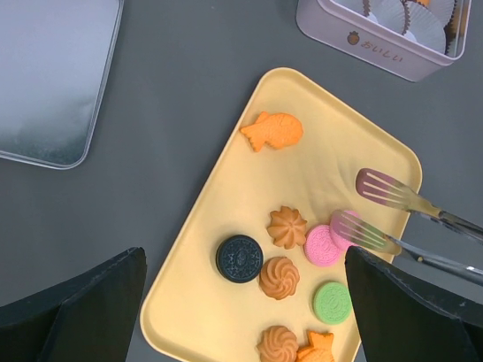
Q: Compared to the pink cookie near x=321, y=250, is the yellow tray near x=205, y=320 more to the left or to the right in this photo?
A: left
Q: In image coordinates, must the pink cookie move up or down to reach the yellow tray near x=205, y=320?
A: down
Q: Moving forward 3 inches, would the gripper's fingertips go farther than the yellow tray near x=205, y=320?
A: yes
